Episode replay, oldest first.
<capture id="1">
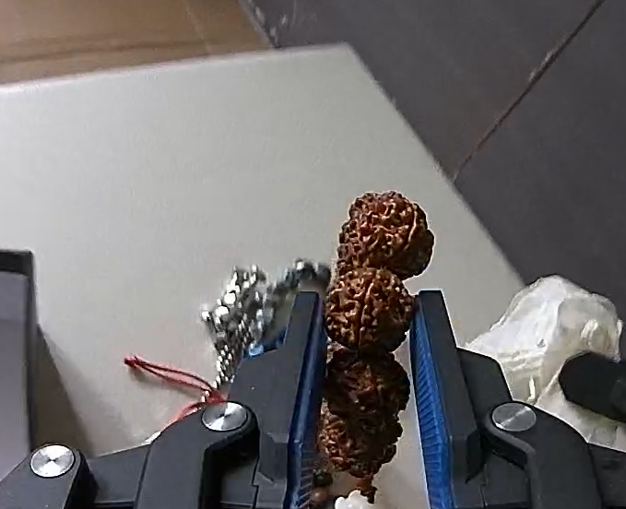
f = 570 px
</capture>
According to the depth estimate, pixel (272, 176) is 30.4 centimeters from the camera.
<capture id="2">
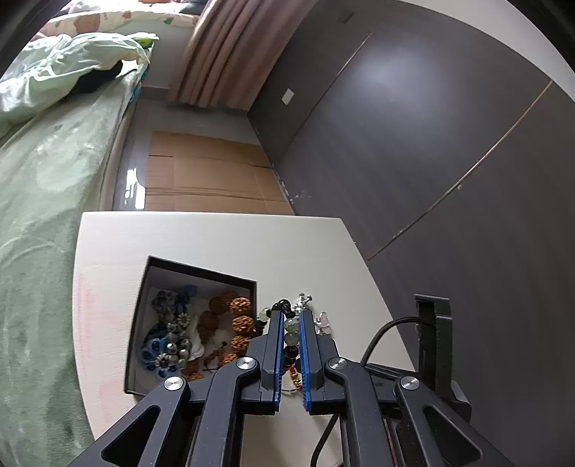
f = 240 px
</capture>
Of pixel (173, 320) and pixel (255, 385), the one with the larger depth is pixel (173, 320).
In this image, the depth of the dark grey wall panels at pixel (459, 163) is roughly 52.2 centimeters.
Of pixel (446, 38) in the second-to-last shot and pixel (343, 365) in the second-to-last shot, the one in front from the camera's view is pixel (343, 365) in the second-to-last shot.
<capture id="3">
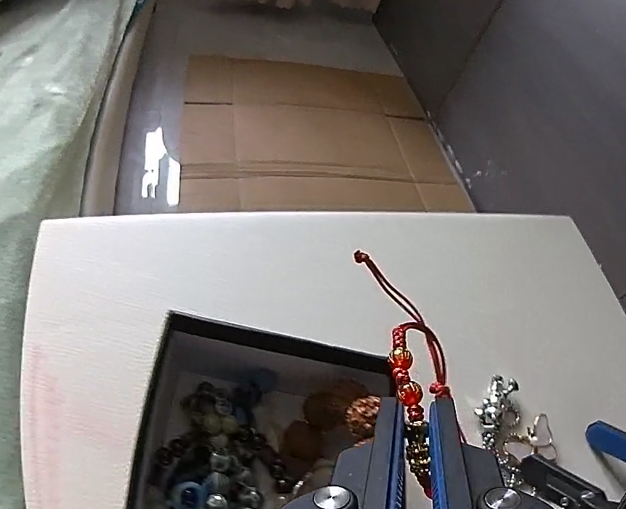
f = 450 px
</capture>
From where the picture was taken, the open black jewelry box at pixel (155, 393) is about 16.3 centimeters away.
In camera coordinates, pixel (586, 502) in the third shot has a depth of 15.9 centimeters.
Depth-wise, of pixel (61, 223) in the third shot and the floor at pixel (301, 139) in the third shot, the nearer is pixel (61, 223) in the third shot.
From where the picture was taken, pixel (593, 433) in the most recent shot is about 23.1 centimeters away.
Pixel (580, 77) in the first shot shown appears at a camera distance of 58.3 centimeters.
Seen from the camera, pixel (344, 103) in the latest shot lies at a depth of 117.9 centimeters.
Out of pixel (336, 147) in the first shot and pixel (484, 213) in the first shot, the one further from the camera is pixel (484, 213) in the first shot.
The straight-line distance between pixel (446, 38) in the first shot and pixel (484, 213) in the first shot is 25.0 centimeters.
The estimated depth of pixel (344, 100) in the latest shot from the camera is 119.0 centimeters.
